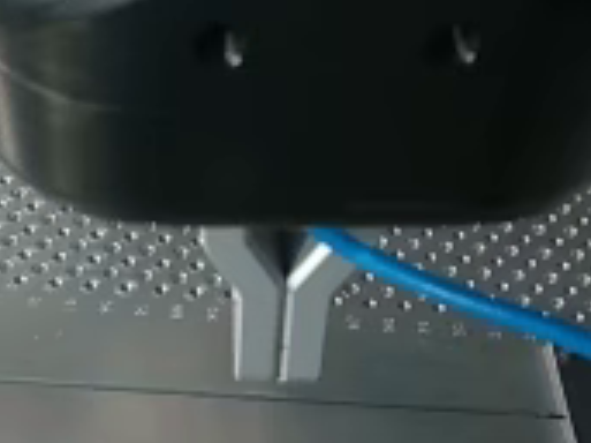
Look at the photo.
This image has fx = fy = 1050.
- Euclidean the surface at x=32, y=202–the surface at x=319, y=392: 21.1 centimeters
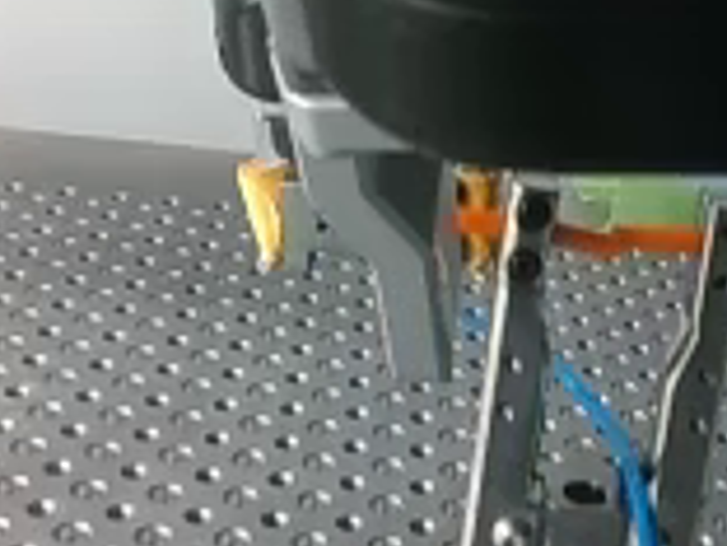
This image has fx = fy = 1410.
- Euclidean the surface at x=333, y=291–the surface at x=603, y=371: 10.8 centimeters
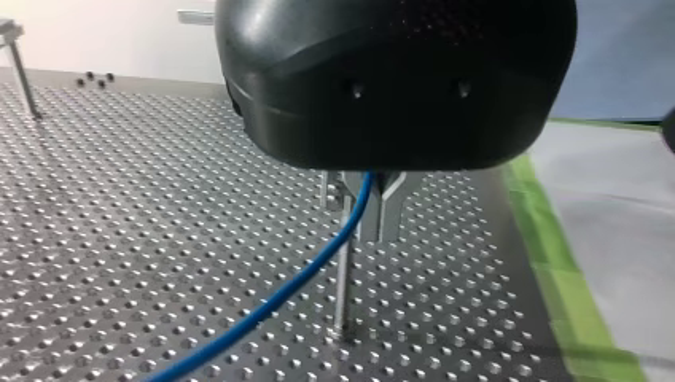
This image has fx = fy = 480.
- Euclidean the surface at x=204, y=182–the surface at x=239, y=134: 11.4 centimeters
